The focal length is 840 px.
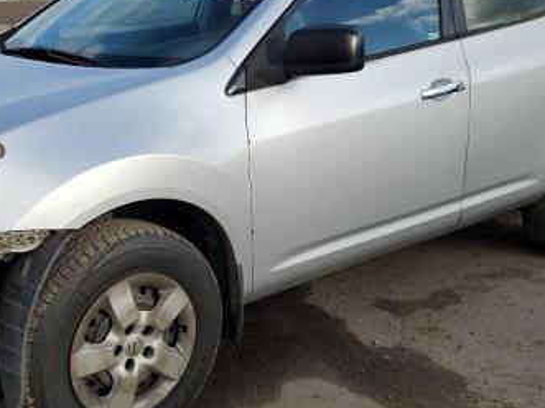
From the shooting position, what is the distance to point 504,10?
4.02 metres

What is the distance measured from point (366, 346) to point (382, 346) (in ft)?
0.23

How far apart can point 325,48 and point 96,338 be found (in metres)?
1.24

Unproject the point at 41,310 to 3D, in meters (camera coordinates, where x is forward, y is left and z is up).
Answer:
(2.46, 0.69, -0.32)

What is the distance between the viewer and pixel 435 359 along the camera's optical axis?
11.7 feet

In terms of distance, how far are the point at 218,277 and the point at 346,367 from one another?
0.75 meters

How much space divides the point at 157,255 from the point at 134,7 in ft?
4.49

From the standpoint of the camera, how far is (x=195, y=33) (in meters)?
3.19

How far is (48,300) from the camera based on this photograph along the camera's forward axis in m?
2.47

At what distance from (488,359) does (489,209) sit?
2.59ft

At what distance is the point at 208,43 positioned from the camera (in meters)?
3.06

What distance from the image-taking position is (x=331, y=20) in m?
3.29

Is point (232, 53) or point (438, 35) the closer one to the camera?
point (232, 53)

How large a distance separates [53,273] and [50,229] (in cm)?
14

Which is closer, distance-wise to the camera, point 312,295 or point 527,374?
point 527,374

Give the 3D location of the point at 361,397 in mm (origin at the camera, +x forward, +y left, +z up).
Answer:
(3247, -336, -739)

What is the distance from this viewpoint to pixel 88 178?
8.23 ft

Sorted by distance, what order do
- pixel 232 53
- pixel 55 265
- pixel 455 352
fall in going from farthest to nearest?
pixel 455 352 → pixel 232 53 → pixel 55 265

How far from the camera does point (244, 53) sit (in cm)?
296

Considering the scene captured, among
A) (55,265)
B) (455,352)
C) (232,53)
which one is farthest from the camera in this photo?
(455,352)

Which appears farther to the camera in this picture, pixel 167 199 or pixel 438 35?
pixel 438 35

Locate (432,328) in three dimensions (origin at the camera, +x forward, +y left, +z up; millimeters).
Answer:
(3857, -716, -560)

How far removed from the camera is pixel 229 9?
10.6 ft
